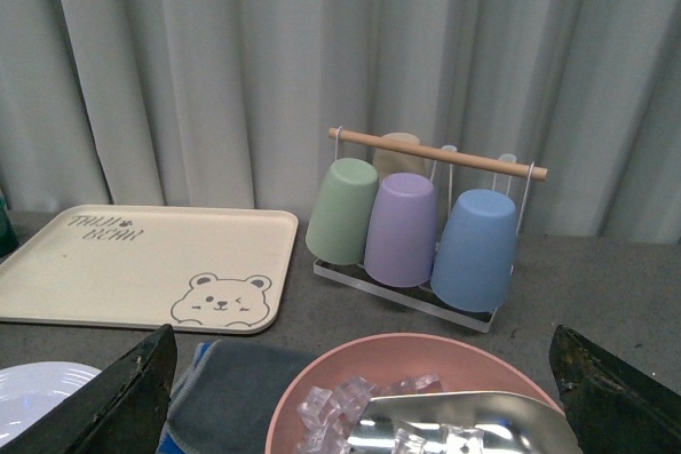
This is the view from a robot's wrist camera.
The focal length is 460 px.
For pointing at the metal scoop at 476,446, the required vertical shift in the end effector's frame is down.
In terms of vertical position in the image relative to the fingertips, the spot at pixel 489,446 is further down.
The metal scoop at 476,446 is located 23.5 centimeters from the end effector's fingertips.
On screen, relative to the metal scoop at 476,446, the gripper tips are higher.
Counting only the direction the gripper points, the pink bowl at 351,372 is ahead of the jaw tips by 18.0 centimeters.
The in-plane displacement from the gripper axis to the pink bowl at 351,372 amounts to 1.9 centimeters right and 20.4 centimeters down.
